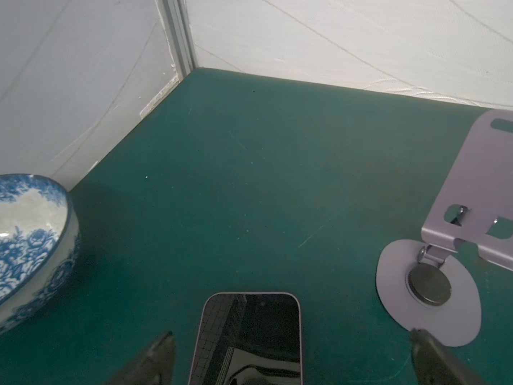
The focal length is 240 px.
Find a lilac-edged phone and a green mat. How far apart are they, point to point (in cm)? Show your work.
Lilac-edged phone: at (250, 359), depth ≈ 16.0 cm
Green mat: at (250, 168), depth ≈ 27.9 cm
Gap across the image ≈ 13.8 cm
Depth gap = 27.9 - 16.0 = 11.9 cm
Straight-line distance = √(gap across the image² + depth gap²) = √(13.8² + 11.9²) = 18.2 cm
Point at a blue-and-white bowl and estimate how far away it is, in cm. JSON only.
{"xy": [7, 244], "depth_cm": 19.6}
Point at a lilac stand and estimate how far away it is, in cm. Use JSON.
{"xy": [474, 224], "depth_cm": 15.8}
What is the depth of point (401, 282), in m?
0.200
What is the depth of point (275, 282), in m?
0.197
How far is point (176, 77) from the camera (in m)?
0.422
